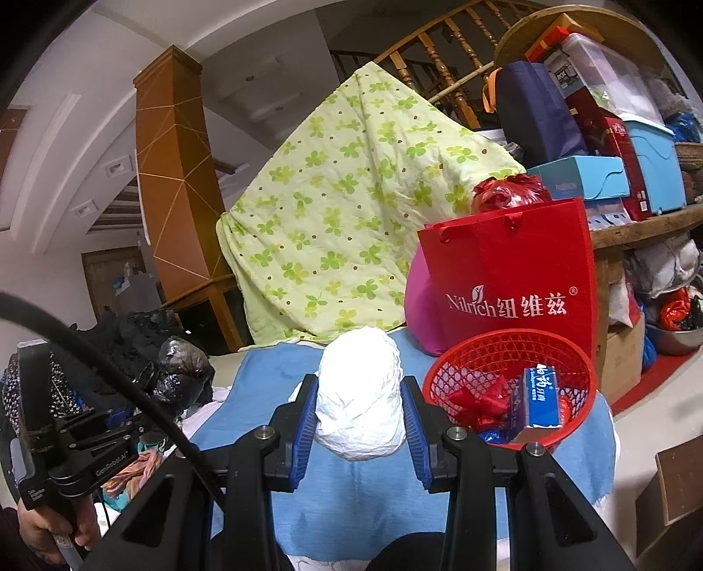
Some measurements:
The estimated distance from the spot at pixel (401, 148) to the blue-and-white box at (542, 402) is 1019 millimeters.
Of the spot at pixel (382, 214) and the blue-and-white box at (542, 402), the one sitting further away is the spot at pixel (382, 214).
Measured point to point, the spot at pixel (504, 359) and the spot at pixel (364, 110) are 1292 millimeters apart.
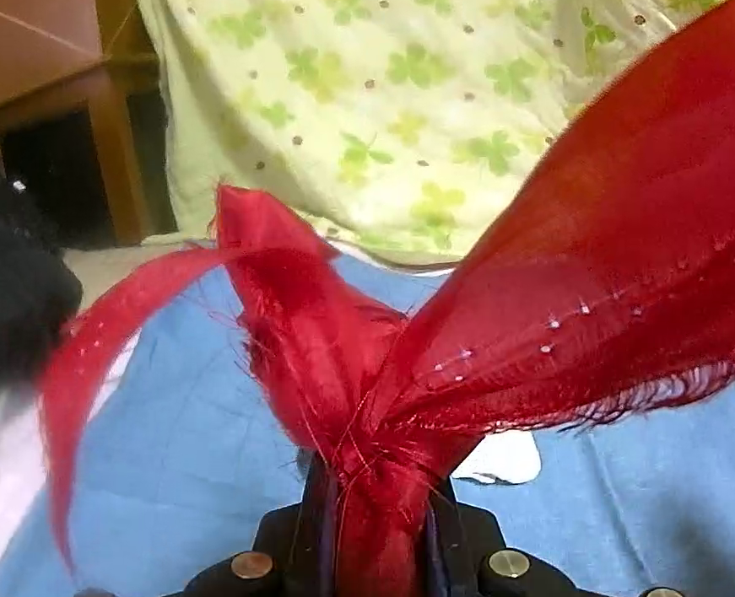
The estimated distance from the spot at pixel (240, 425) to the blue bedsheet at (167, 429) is 83 millimeters.
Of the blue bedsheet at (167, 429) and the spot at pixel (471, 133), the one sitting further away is the spot at pixel (471, 133).
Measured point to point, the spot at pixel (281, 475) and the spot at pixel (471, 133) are 772 millimeters apart.
